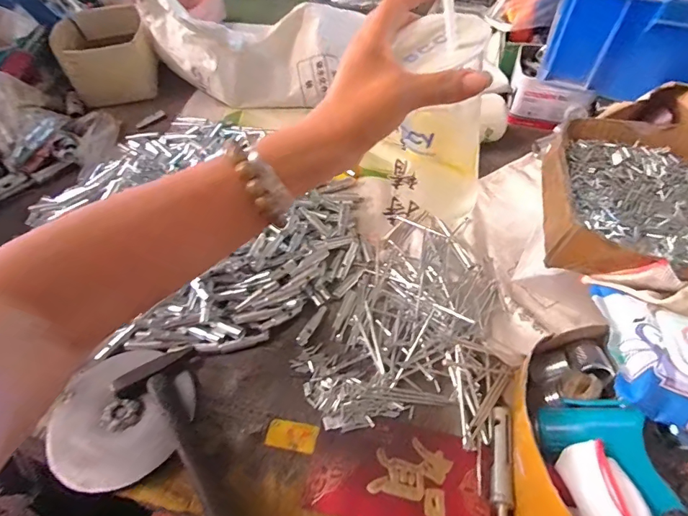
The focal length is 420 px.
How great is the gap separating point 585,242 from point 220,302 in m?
0.36

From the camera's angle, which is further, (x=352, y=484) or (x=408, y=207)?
(x=408, y=207)

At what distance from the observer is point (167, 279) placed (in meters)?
0.30

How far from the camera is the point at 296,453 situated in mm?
377

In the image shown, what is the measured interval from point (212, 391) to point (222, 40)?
1.717ft

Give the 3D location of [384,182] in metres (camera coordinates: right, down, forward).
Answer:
(0.057, -0.107, 0.599)

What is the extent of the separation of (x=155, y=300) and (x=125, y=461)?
16.9cm

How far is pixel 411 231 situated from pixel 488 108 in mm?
223

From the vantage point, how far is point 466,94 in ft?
1.00

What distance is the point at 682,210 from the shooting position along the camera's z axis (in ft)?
1.32

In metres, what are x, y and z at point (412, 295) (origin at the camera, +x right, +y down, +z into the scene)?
(0.076, 0.041, 0.466)

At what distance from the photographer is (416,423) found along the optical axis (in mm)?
392

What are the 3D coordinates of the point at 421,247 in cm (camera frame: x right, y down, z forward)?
(9.6, -1.3, 52.4)

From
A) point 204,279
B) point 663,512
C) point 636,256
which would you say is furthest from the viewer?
point 204,279

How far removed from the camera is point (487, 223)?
547mm

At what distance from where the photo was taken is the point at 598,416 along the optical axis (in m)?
0.30

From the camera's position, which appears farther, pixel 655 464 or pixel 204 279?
pixel 204 279

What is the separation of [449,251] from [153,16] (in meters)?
0.61

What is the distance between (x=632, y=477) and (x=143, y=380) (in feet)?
1.33

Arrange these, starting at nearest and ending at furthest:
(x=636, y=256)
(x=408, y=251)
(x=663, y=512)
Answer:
(x=663, y=512)
(x=636, y=256)
(x=408, y=251)

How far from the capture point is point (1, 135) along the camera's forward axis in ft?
2.04

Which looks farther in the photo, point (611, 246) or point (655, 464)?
point (611, 246)

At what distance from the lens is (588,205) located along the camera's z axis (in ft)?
1.31
